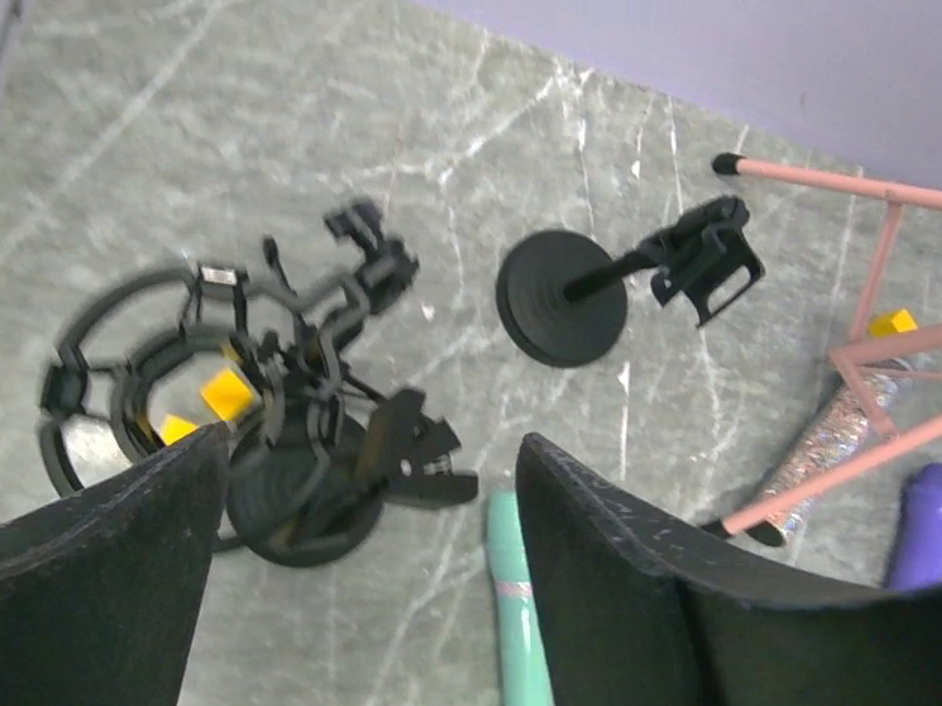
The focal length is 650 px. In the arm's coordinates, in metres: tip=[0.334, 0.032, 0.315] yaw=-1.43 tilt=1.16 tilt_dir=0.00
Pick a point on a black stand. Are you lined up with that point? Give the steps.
Black stand: at (305, 502)
Spot straight below the gripper: (313, 468)
Offset right in the picture ≈ -0.002 m
Offset up in the picture ≈ -0.011 m
Picture right, in the arm's axes = (cos(yaw), sin(yaw)) = (cos(-1.43), sin(-1.43)) = (0.140, -0.990)
Picture up, in the arm's axes = (-sin(yaw), cos(yaw)) = (0.990, 0.140)
Move = offset right * picture right + offset up * picture up = -0.002 * (0.140, -0.990) + (-0.011) * (0.990, 0.140) = (-0.011, 0.000) m
Target = tip + move = (0.334, 0.032) + (-0.011, 0.000) = (0.323, 0.032) m
Length of the move = sqrt((-0.011)^2 + 0.000^2) = 0.011 m
Lined up (within 0.02 m)? 0.011 < 0.02, so yes
